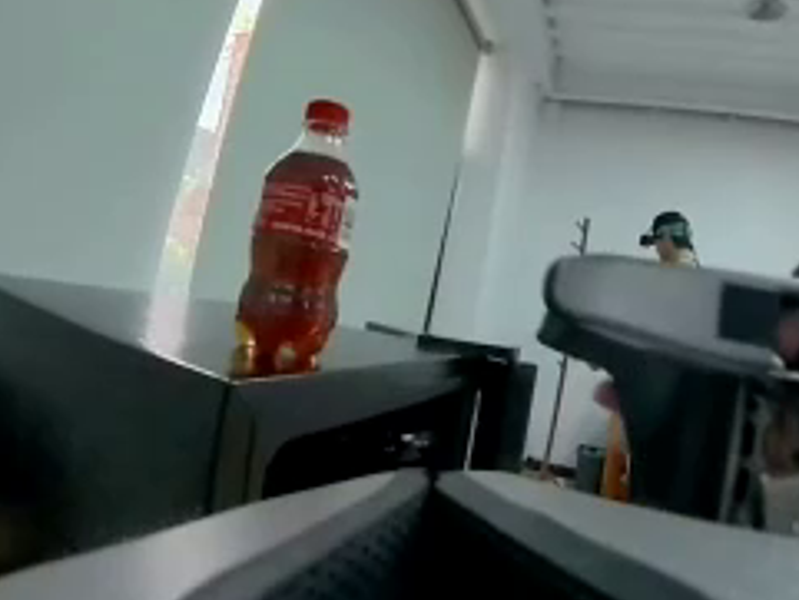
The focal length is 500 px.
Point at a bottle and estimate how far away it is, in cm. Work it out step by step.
Location: (293, 237)
Edges: (254, 231), (349, 248)
Size in pixels = √((349 - 254)² + (248 - 231)²) = 97 px
Physical size ≈ 5.7 cm
Depth = focal length × physical size / size in pixels = 500 × 5.7 / 97 = 29.4 cm
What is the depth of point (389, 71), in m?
1.849
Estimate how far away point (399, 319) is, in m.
2.263
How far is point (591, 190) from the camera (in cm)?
363.5
